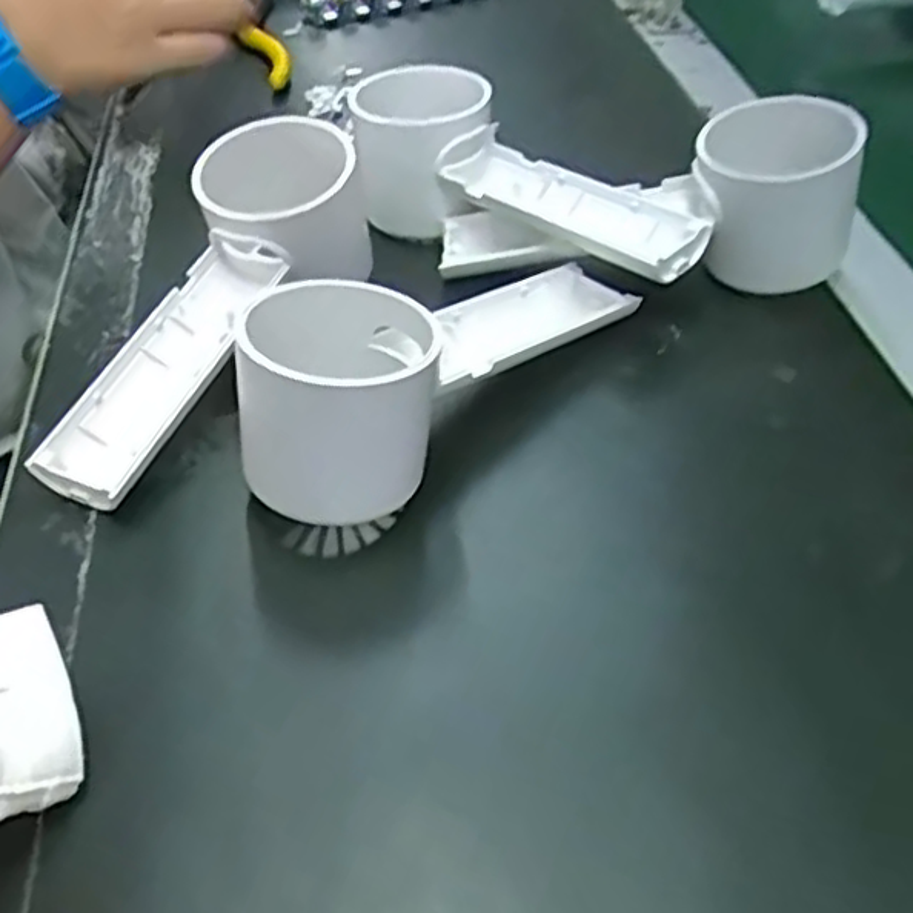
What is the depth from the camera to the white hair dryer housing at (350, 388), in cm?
27.7
